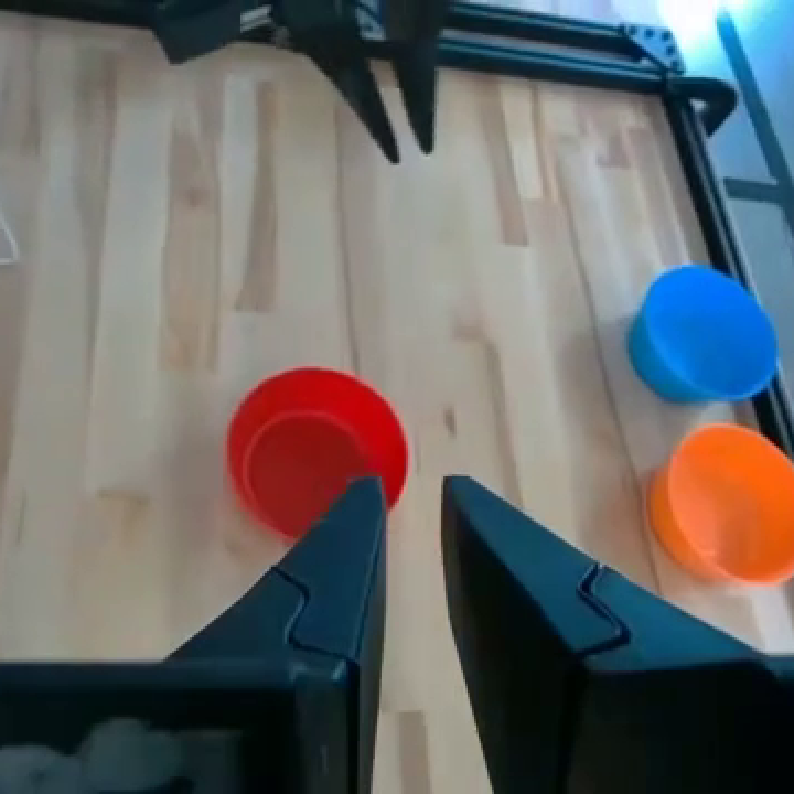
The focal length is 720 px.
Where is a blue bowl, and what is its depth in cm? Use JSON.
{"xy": [700, 334], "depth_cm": 61.6}
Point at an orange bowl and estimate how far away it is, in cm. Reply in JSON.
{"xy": [728, 495], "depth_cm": 56.5}
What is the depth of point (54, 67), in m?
0.60
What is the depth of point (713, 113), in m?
0.74
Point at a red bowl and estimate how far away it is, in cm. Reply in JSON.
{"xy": [316, 437], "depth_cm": 51.4}
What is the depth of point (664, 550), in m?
0.54
